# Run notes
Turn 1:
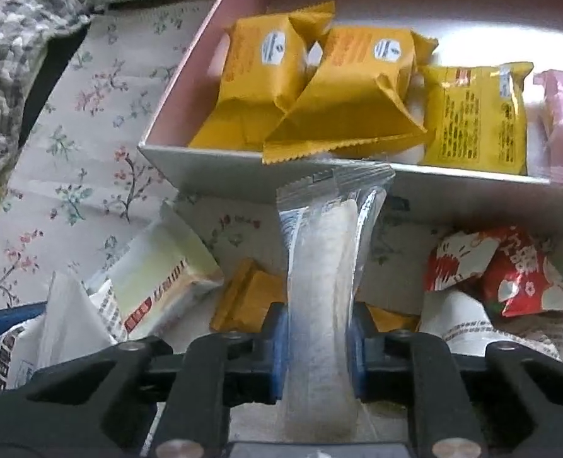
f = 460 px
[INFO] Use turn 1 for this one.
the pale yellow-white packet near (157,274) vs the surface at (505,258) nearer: surface at (505,258)
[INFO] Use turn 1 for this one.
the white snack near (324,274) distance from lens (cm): 13.4
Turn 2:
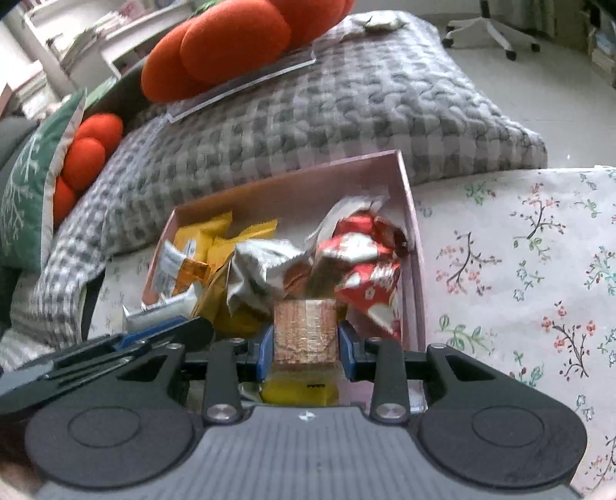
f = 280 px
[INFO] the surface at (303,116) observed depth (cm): 26.4
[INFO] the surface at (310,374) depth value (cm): 13.3
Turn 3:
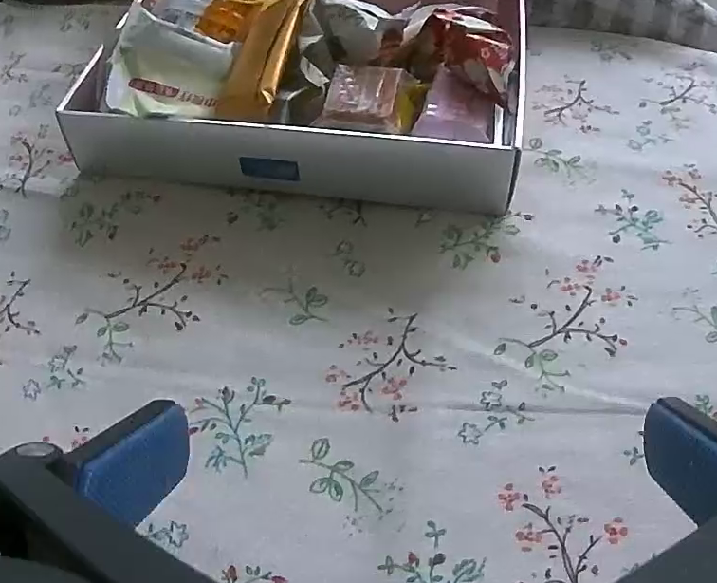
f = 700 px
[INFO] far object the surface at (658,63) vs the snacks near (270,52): surface at (658,63)
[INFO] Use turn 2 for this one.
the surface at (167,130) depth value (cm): 39.1
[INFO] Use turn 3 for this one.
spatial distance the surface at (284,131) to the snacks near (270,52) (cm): 5.3
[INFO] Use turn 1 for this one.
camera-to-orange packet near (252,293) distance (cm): 22.5
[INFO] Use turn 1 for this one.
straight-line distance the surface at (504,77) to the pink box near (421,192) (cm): 8.1
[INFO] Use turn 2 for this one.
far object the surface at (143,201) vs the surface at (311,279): surface at (143,201)
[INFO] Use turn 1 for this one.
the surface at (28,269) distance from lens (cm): 29.0
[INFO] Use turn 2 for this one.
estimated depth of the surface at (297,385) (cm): 13.8
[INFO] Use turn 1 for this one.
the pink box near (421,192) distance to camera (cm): 19.5
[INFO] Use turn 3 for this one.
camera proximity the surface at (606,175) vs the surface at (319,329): surface at (319,329)
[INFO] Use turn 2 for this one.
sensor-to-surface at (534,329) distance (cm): 15.1
